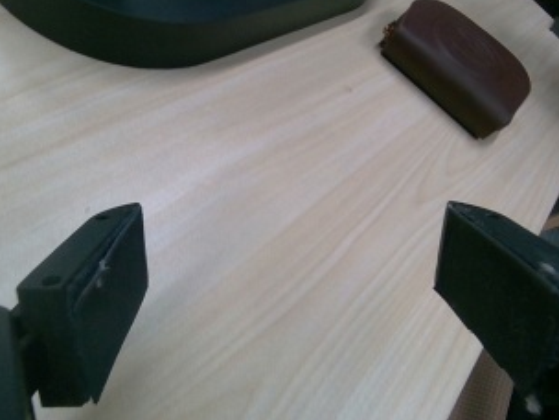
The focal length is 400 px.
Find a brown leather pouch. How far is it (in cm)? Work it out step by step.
Location: (456, 63)
Edge pixels: (403, 15), (513, 113)
Size in pixels = √((513 − 403)² + (113 − 15)²) = 147 px
Physical size ≈ 9.9 cm
Depth = focal length × physical size / size in pixels = 400 × 9.9 / 147 = 26.9 cm
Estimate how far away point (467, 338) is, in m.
0.19
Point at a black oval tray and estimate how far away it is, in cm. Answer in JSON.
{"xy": [177, 43], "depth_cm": 18.6}
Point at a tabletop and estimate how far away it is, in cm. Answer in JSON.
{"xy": [232, 192], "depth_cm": 18.1}
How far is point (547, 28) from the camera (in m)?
0.46
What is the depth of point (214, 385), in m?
0.14
